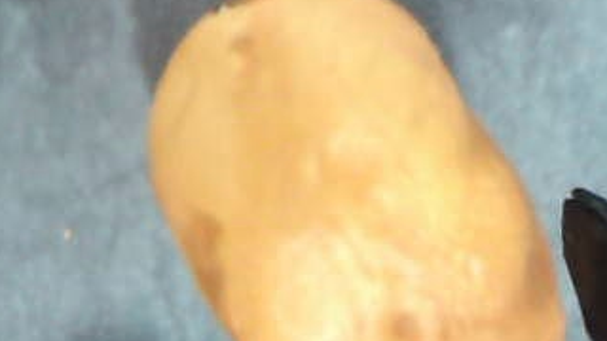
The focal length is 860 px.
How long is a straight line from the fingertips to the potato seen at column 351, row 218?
About 12 mm
